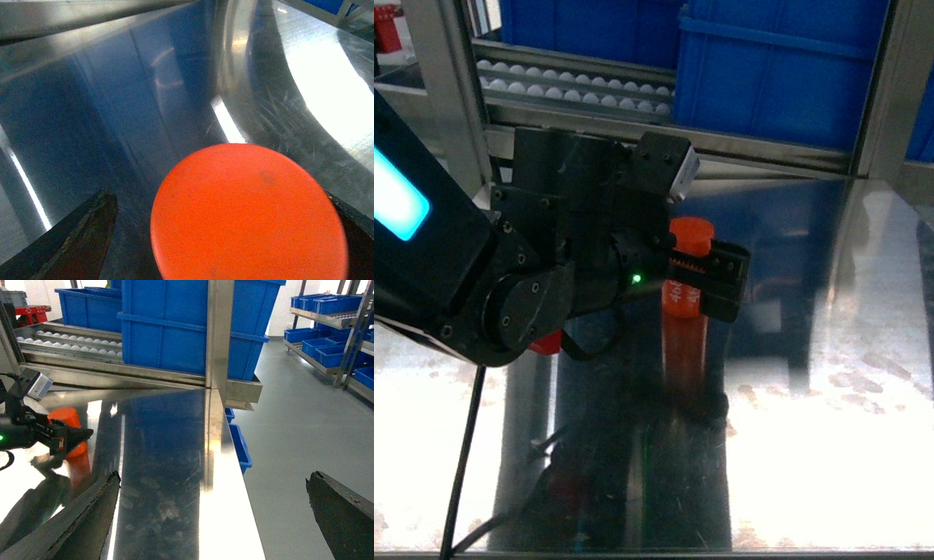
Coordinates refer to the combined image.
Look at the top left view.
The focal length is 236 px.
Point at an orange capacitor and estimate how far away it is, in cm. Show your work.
Pixel: (248, 213)
Opposite edges: (151, 211), (336, 211)
Size in pixels = 336 - 151 = 185 px
Actual size ≈ 5.4 cm
Depth = focal length · actual size / size in pixels = 236 · 5.4 / 185 = 6.9 cm
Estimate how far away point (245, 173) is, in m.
0.072
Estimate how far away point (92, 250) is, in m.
0.078
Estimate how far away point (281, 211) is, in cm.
6.6
